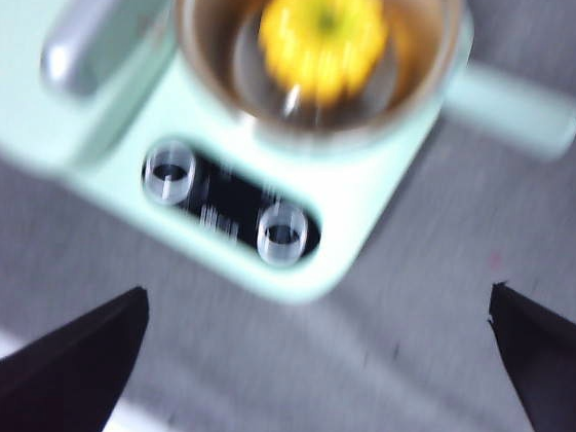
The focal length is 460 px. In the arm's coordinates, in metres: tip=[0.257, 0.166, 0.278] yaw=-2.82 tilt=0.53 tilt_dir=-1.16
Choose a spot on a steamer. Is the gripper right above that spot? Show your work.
Steamer: at (450, 69)
Spot straight below the gripper: (330, 277)
Offset right in the image ≈ 0.063 m
Offset up in the image ≈ 0.112 m
Image right, in the arm's axes = (cos(yaw), sin(yaw)) = (cos(-2.82), sin(-2.82)) = (-0.949, -0.316)
Image up, in the arm's axes = (-sin(yaw), cos(yaw)) = (0.316, -0.949)
Move = offset right × image right + offset up × image up = 0.063 × (-0.949, -0.316) + 0.112 × (0.316, -0.949) = (-0.024, -0.126) m
Goal = tip + move = (0.257, 0.166) + (-0.024, -0.126) = (0.233, 0.040) m
Distance to move = √((-0.024)² + (-0.126)²) = 0.128 m
Lined up (within 0.02 m)? 0.128 ≥ 0.02, so no
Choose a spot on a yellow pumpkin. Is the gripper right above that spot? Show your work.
Yellow pumpkin: at (322, 33)
Spot straight below the gripper: (330, 277)
Offset right in the image ≈ -0.006 m
Offset up in the image ≈ 0.147 m
Image right, in the arm's axes = (cos(yaw), sin(yaw)) = (cos(-2.82), sin(-2.82)) = (-0.949, -0.316)
Image up, in the arm's axes = (-sin(yaw), cos(yaw)) = (0.316, -0.949)
Move = offset right × image right + offset up × image up = -0.006 × (-0.949, -0.316) + 0.147 × (0.316, -0.949) = (0.052, -0.138) m
Goal = tip + move = (0.257, 0.166) + (0.052, -0.138) = (0.309, 0.028) m
Distance to move = √(0.052² + (-0.138)²) = 0.147 m
Lined up (within 0.02 m)? 0.147 ≥ 0.02, so no
